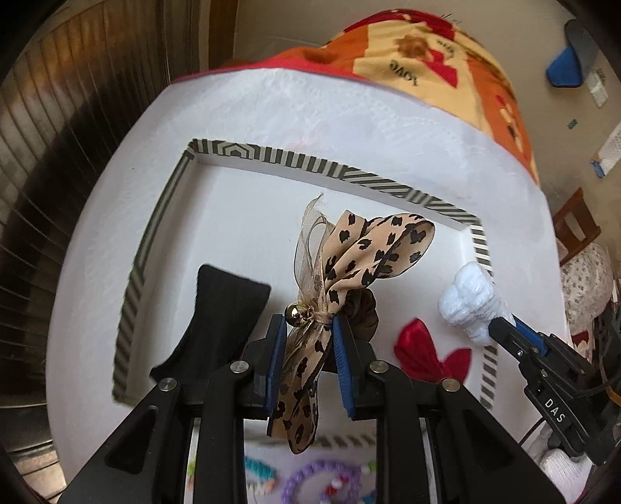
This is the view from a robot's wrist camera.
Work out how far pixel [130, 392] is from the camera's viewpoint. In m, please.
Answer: 0.117 metres
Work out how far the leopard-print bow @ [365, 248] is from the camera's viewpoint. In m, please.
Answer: 0.116 metres
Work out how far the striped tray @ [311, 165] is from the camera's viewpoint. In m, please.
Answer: 0.207 metres
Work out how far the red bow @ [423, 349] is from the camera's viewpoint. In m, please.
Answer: 0.177 metres
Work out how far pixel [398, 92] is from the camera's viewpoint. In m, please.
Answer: 0.248 metres
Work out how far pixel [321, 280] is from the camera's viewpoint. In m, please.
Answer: 0.120 metres
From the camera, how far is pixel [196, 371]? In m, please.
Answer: 0.127 metres
